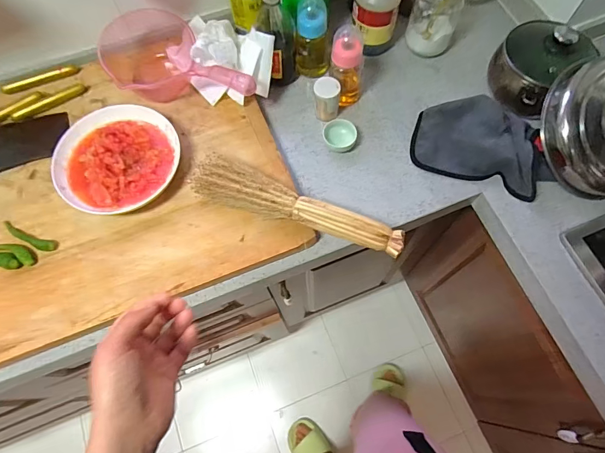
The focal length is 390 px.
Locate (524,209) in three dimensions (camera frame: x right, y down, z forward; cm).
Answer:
(38.8, -2.9, 66.3)

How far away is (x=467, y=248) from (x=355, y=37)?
1.671ft

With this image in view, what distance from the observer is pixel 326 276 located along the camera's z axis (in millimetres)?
1173

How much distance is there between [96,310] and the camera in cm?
58.7

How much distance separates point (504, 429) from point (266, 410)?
0.74m

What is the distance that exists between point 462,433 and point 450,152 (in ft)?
3.35

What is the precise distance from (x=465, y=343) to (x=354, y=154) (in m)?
0.71

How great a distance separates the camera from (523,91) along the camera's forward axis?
2.217 feet

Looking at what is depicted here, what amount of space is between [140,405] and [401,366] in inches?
47.26

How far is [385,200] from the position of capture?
678mm

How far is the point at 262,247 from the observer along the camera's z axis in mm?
629

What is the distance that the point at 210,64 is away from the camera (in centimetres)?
66.6

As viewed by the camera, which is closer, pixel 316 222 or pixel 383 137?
pixel 316 222

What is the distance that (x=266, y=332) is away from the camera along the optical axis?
1207mm

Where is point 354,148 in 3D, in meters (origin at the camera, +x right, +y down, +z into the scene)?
(0.096, -0.145, 0.716)

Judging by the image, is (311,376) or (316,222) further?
(311,376)

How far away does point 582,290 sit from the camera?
0.61m

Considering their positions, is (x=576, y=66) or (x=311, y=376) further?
(x=311, y=376)

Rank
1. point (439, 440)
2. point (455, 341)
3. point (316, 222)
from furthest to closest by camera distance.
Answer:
point (439, 440)
point (455, 341)
point (316, 222)

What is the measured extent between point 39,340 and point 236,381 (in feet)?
2.75

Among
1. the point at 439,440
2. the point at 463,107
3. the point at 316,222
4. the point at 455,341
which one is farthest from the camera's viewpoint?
the point at 439,440

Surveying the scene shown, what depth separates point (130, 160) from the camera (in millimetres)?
660

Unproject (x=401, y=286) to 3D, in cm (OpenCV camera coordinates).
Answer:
(35.4, 21.3, 135.8)
